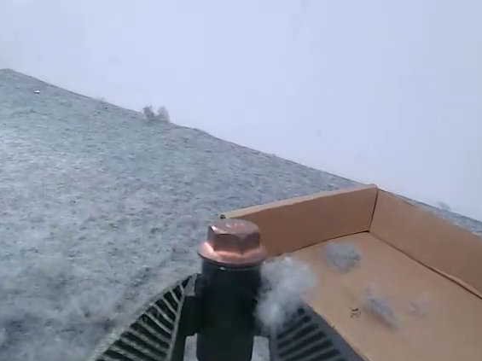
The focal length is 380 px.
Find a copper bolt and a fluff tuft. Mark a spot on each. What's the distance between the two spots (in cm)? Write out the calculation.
Copper bolt: pixel (232, 241), depth ≈ 10.6 cm
Fluff tuft: pixel (282, 287), depth ≈ 10.7 cm
Difference in the image plane ≈ 1.9 cm
Depth difference = 10.7 - 10.6 = 0.1 cm
Distance = √(difference in the image plane² + depth difference²) = √(1.9² + 0.1²) = 1.9 cm
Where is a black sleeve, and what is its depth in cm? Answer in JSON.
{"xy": [226, 328], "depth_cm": 11.1}
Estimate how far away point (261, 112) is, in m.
0.44
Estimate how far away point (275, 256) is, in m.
0.26
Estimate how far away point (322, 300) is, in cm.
23.1
